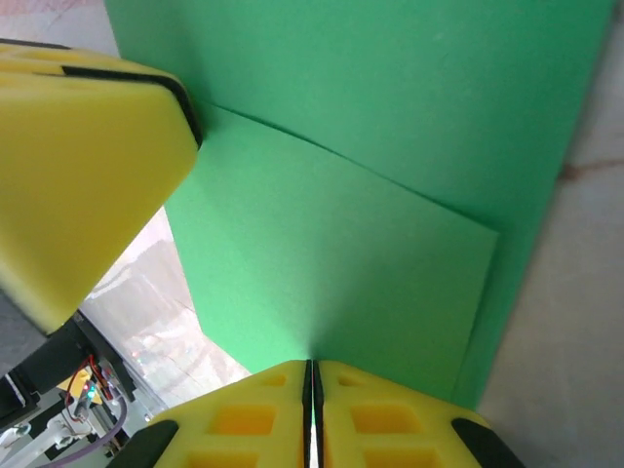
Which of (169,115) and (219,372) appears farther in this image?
(219,372)

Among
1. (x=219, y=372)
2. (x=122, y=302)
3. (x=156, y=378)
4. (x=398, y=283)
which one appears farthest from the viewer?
(x=156, y=378)

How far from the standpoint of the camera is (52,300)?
5.5cm

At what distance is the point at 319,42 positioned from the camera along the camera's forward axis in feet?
0.168

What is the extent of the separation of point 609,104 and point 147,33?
80mm

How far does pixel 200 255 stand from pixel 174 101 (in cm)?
5.5

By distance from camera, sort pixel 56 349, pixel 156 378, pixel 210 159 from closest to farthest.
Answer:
pixel 210 159 < pixel 156 378 < pixel 56 349

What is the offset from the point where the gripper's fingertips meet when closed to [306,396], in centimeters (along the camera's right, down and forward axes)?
(-0.2, -0.4, -1.8)

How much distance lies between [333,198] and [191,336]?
0.400ft

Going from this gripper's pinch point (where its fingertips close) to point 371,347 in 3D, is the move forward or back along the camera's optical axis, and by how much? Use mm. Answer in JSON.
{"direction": "back", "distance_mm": 18}

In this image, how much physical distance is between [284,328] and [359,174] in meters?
0.053

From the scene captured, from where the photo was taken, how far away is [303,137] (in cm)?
6.2

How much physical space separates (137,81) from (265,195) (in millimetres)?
33

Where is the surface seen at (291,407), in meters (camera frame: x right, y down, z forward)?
(-0.003, 0.030, 0.067)

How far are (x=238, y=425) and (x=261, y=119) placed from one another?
0.056 metres

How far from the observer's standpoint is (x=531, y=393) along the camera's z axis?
0.180 feet

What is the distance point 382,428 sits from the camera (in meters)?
0.069

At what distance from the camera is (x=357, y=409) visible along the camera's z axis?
6.8cm

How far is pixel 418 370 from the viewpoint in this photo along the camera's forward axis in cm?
6.8

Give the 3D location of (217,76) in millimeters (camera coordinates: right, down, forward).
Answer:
(-16, -29, 69)

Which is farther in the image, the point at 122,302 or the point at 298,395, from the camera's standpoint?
the point at 122,302

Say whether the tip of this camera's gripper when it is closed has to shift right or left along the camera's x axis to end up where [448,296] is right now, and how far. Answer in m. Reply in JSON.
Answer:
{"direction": "right", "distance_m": 0.019}

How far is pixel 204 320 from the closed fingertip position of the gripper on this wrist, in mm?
59

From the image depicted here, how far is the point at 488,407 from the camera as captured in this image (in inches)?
2.43

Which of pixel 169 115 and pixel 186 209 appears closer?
pixel 169 115

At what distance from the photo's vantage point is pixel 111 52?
93mm

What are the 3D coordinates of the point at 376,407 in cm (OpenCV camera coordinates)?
(1.2, 3.1, 6.9)
